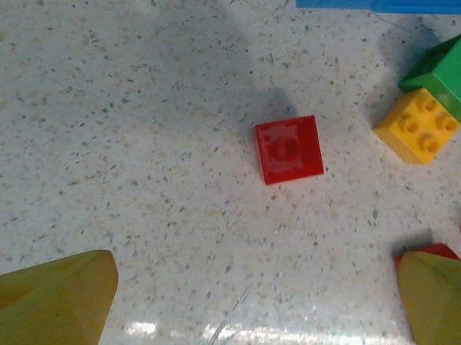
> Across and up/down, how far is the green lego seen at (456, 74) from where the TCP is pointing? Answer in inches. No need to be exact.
right 4 in / up 2 in
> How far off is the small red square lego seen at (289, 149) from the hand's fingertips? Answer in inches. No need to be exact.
3 in
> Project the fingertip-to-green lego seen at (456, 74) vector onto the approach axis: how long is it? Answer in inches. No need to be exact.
4 in
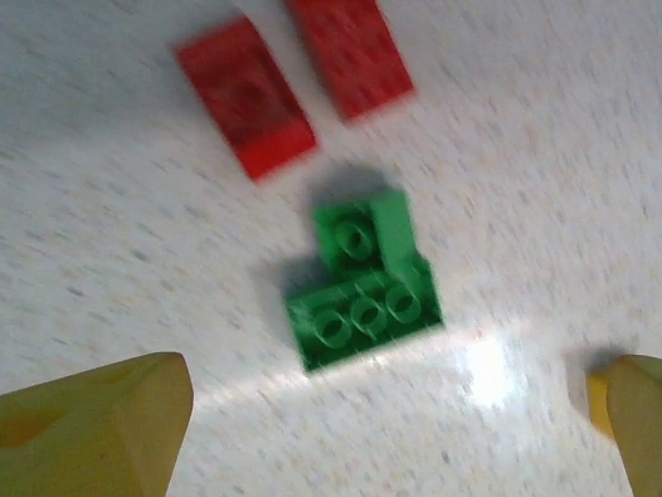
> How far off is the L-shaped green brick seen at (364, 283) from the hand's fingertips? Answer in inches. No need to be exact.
4 in
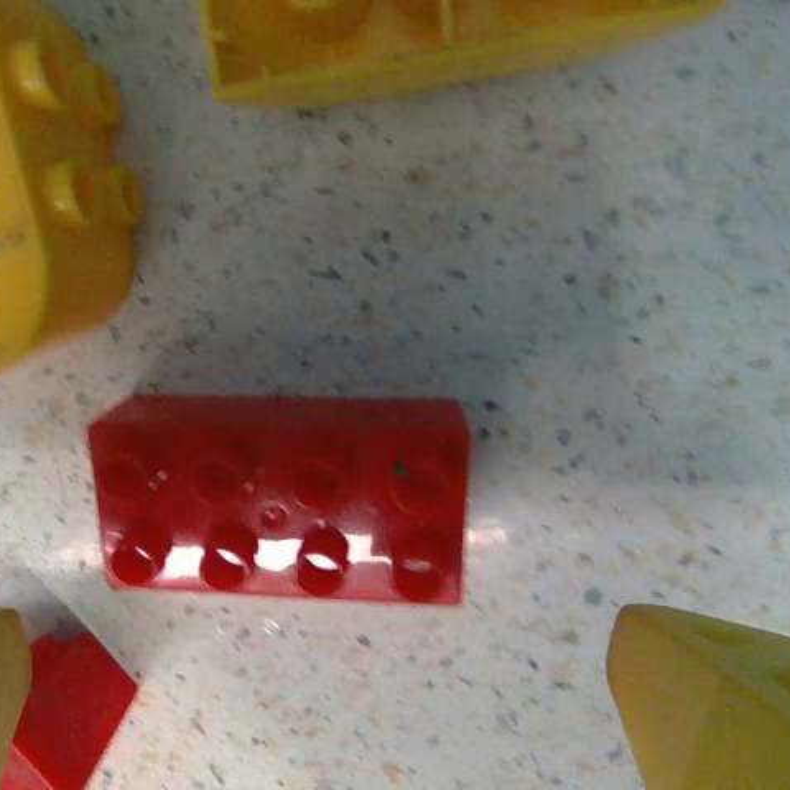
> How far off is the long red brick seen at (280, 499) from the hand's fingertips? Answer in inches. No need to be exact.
1 in
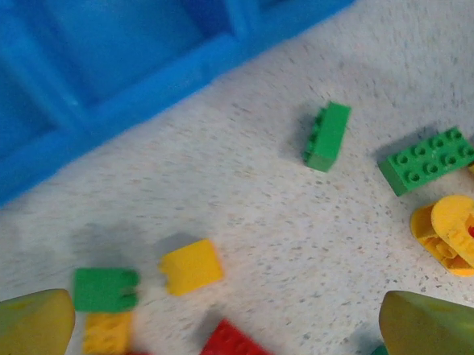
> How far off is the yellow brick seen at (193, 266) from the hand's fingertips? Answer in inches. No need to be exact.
5 in
